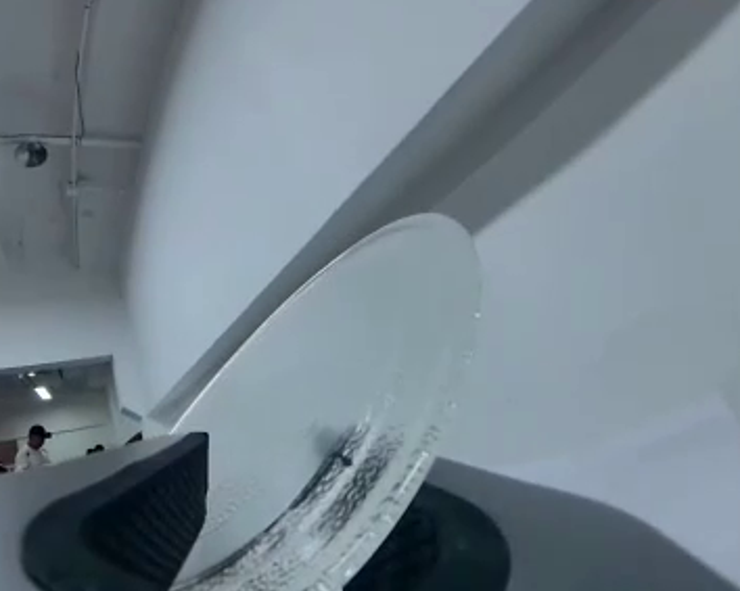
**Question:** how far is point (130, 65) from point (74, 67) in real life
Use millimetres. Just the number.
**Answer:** 391

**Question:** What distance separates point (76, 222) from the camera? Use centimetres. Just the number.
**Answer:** 179.4

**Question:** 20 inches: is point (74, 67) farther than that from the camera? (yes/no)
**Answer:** Yes.

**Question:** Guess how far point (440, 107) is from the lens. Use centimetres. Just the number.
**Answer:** 48.0

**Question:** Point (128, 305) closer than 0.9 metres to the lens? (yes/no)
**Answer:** No.

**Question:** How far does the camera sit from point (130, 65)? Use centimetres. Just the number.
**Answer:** 118.6

